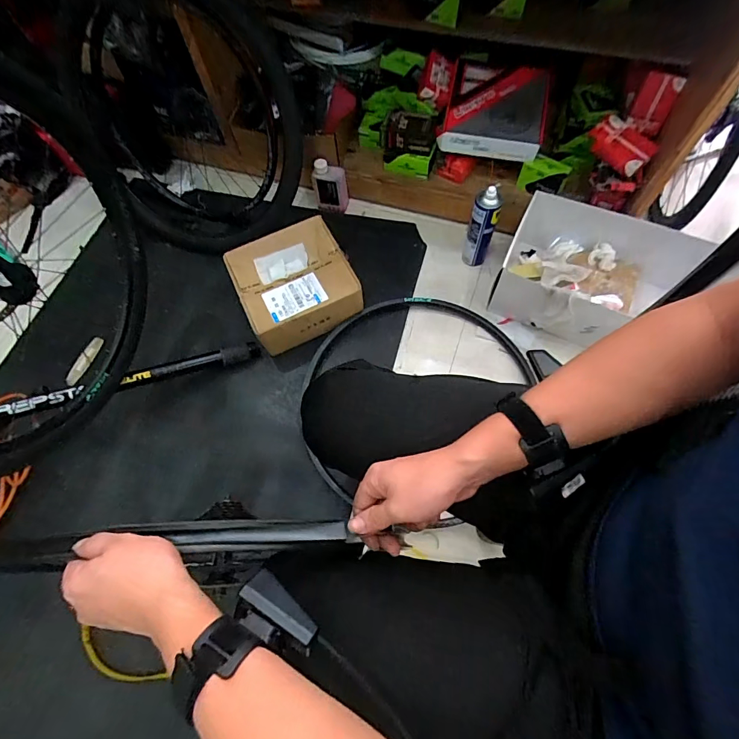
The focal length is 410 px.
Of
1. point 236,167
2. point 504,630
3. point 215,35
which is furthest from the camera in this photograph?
point 236,167

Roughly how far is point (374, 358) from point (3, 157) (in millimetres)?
1260

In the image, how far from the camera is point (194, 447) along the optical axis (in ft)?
3.282

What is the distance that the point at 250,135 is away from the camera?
3.526 ft

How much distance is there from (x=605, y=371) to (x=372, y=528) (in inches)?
9.67

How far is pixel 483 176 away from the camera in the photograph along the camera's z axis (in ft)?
3.709

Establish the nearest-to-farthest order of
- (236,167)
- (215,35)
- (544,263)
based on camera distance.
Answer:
(215,35) → (544,263) → (236,167)

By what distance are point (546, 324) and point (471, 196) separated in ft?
1.433

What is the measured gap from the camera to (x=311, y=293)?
99.2 cm

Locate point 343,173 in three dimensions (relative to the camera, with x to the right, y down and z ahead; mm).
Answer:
(-72, -549, 1146)

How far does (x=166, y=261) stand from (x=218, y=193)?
284mm

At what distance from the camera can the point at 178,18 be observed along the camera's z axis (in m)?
0.902

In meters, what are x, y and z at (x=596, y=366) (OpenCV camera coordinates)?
(0.188, -0.003, 0.338)

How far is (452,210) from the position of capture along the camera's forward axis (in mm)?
1187

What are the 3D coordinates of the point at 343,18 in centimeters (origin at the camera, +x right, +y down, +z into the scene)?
(-6.7, -91.7, 106.7)

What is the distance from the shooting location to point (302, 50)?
1.175 meters

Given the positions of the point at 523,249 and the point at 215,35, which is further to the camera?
the point at 523,249

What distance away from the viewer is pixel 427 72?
108.8 centimetres

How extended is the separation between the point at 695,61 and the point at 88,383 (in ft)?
4.950

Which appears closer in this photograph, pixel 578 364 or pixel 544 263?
pixel 578 364

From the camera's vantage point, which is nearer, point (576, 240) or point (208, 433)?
point (208, 433)

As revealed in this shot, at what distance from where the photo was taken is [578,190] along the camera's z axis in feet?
3.629

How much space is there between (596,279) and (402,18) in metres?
0.804
